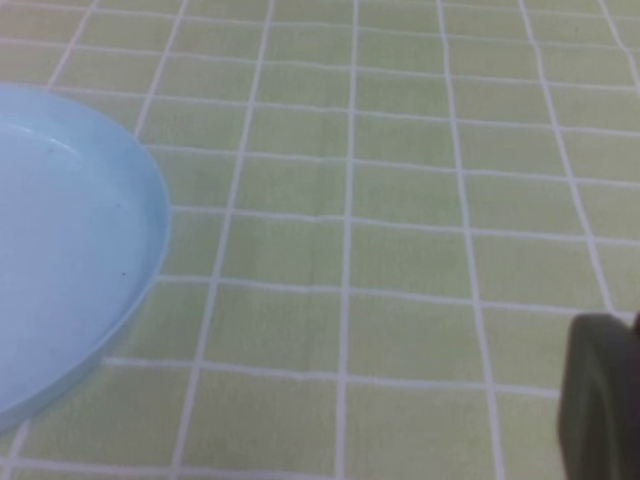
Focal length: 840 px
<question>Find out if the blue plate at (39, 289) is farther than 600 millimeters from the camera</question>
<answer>no</answer>
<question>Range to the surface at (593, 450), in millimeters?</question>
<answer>106</answer>
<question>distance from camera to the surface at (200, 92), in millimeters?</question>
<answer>415</answer>
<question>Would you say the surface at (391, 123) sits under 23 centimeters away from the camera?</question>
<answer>no</answer>
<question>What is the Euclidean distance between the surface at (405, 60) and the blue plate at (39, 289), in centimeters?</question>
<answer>23.3</answer>
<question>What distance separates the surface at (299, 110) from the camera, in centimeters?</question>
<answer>41.0</answer>
